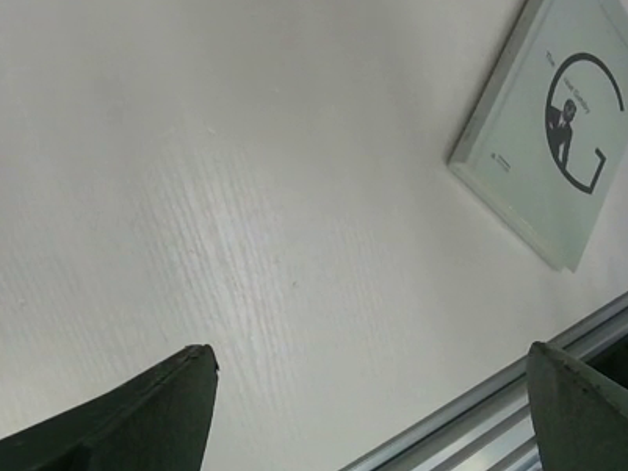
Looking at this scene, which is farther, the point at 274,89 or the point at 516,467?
the point at 516,467

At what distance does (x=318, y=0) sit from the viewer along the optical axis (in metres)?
0.373

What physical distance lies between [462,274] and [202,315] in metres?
0.196

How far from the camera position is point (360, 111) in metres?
0.389

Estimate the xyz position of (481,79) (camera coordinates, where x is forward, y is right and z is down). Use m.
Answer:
(0.443, 0.122, -0.113)

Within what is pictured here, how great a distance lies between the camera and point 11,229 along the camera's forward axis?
0.956ft

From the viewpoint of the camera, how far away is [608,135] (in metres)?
0.502

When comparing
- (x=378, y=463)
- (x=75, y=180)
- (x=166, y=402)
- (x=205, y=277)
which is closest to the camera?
(x=166, y=402)

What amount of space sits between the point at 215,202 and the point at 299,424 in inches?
5.65

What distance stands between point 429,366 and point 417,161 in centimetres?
14.3

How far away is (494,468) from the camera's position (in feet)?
1.508

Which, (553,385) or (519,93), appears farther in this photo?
(519,93)

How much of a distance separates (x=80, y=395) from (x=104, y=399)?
0.220 m

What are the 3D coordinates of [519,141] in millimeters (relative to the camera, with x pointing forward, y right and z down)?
(444, 151, -69)

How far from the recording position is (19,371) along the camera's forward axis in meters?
0.292

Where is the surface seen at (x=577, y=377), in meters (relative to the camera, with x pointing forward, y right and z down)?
(0.110, 0.049, 0.027)

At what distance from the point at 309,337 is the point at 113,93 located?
17.2 centimetres

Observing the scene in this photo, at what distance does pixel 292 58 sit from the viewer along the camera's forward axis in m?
0.364

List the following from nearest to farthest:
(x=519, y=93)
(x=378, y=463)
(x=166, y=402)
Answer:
(x=166, y=402) < (x=378, y=463) < (x=519, y=93)

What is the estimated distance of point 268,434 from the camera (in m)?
0.359

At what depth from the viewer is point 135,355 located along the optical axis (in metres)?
0.319

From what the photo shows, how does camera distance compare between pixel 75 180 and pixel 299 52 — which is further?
pixel 299 52

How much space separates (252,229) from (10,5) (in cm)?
15.4
